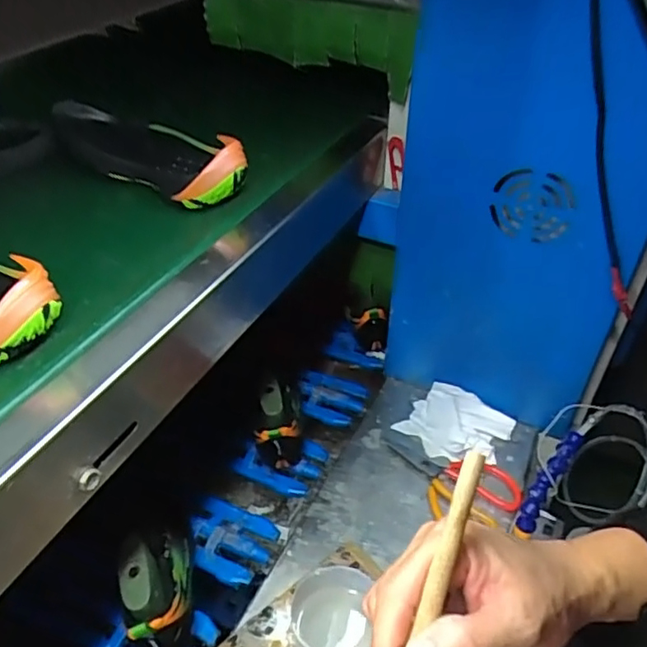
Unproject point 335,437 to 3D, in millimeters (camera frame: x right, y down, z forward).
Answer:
(21, 201, 1041)

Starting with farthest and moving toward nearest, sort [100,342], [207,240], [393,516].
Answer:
[393,516] > [207,240] > [100,342]

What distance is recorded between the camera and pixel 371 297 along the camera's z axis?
1.043 meters

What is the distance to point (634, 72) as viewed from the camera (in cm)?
52.7

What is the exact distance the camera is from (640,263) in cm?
66.7

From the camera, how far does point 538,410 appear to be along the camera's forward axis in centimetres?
90.7

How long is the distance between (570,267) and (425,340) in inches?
9.79

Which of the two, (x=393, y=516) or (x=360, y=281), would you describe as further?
(x=360, y=281)

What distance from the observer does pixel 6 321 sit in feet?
1.289

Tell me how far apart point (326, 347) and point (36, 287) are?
77.5cm

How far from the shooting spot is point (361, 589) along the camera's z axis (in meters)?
0.639

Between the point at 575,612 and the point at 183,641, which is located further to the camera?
the point at 183,641

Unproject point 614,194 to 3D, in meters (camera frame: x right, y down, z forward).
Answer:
(0.299, -0.132, 0.607)

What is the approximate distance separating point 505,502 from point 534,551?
1.623 feet

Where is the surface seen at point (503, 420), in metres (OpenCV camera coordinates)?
(0.273, 0.147, 0.895)

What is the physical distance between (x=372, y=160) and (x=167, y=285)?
420mm

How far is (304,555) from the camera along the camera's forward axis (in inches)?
28.88

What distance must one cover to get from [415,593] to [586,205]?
543 mm

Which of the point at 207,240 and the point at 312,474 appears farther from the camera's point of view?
the point at 312,474

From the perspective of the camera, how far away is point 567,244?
71.7 centimetres

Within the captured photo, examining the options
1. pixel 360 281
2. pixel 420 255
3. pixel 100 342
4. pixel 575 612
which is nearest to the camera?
pixel 575 612

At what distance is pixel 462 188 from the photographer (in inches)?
27.25

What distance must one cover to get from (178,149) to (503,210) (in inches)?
15.19
